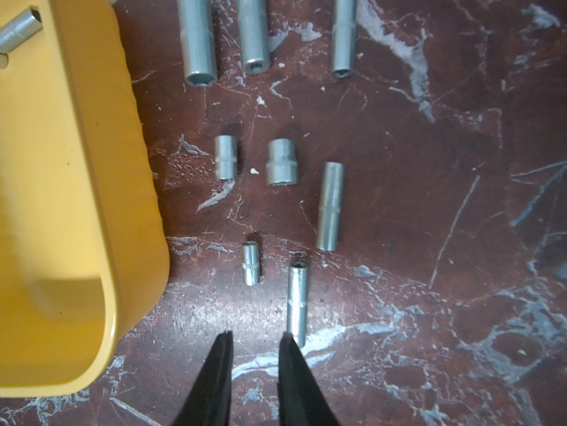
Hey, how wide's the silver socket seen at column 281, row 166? 16 millimeters
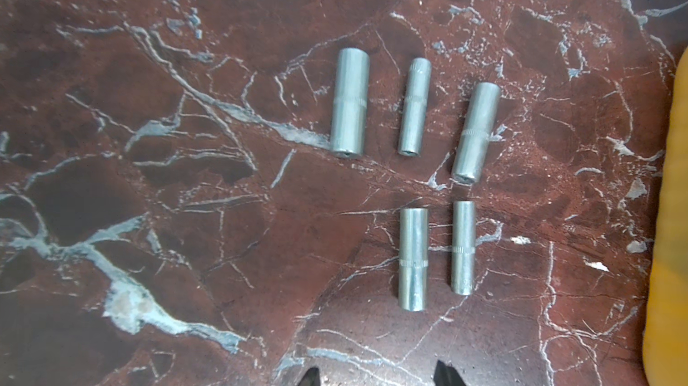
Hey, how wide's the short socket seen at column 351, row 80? 16 millimeters
